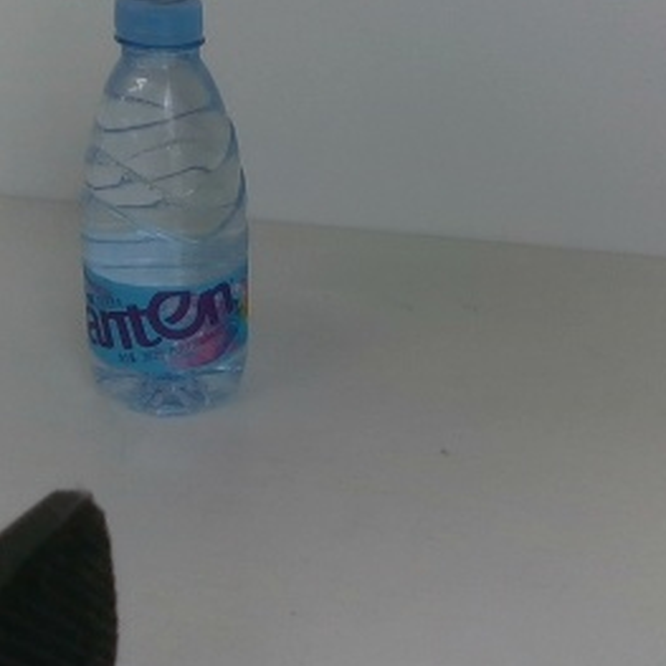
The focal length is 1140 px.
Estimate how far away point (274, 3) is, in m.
0.63
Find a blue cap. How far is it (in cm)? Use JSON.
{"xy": [155, 16], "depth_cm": 42.8}
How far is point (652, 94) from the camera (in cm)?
62.6
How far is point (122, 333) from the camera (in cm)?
46.2
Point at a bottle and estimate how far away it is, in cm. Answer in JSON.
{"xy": [165, 188], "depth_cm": 44.3}
